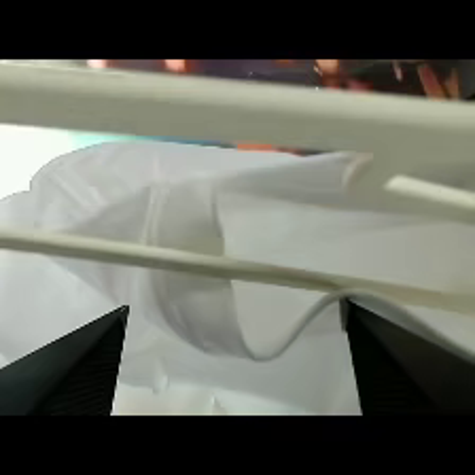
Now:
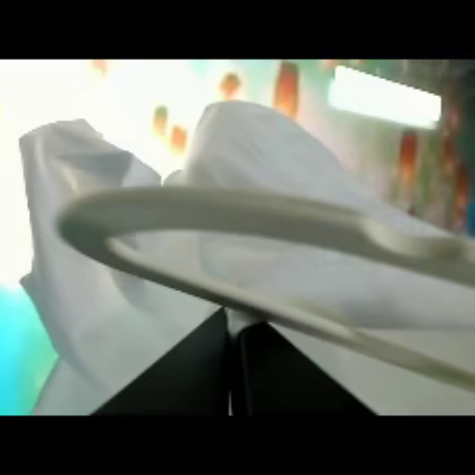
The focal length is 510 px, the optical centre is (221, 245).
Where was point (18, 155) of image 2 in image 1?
out of view
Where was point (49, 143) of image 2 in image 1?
out of view
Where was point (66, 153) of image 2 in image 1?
out of view
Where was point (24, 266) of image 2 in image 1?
out of view
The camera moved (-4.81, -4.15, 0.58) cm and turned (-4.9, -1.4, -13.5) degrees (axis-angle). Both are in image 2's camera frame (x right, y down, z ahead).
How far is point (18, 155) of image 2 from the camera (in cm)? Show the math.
In image 1: out of view, so can't triangulate
Depth by eye ~ 26.7 cm
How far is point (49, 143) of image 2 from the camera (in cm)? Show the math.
In image 1: out of view, so can't triangulate
Depth by eye ~ 25.9 cm
